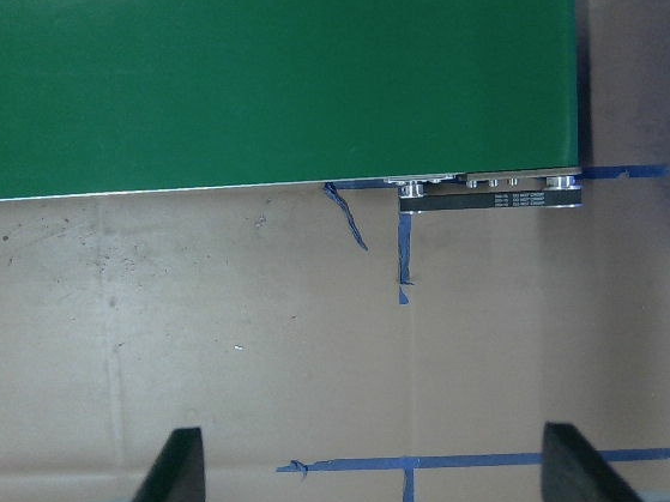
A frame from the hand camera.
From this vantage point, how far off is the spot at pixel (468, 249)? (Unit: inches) Approximately 18.2 in.
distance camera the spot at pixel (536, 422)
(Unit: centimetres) Approximately 48.0 cm.
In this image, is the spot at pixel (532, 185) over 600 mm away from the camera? No.
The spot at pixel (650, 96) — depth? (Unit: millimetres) Approximately 445 mm.
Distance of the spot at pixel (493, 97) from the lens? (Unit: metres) Approximately 0.376 m.
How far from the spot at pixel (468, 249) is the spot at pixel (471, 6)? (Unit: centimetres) Approximately 18.7 cm.
